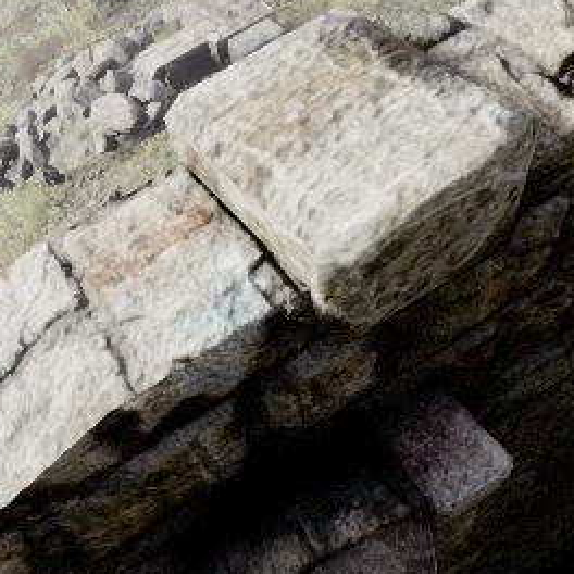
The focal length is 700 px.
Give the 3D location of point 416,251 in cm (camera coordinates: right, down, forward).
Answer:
(29, -8, 180)

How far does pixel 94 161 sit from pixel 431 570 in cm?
1151

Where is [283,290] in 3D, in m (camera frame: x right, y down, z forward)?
(-0.02, 0.01, 1.79)

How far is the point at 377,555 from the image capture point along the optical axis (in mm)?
2347

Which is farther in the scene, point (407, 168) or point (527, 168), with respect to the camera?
point (527, 168)

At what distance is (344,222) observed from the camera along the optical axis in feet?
5.34

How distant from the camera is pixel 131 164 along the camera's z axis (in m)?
12.1

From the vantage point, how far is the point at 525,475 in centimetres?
426

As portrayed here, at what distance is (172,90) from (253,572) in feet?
39.0

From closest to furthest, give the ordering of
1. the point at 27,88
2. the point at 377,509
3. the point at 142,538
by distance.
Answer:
the point at 142,538 → the point at 377,509 → the point at 27,88

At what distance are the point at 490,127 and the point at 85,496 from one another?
1.36m

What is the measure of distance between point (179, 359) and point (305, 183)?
522mm

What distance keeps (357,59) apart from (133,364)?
3.34 feet

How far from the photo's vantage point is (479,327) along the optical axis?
2527 millimetres

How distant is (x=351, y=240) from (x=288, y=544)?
1148 millimetres

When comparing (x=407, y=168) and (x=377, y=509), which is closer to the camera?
(x=407, y=168)

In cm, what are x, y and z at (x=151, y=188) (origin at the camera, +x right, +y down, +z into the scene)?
(-42, -30, 205)

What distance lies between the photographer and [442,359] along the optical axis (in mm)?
2536

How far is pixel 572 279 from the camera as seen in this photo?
2.70 meters

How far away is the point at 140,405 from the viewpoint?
1.68 metres

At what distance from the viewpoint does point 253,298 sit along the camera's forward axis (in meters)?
1.78

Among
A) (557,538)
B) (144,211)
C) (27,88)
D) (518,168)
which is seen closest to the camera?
(518,168)

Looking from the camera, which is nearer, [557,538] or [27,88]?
[557,538]
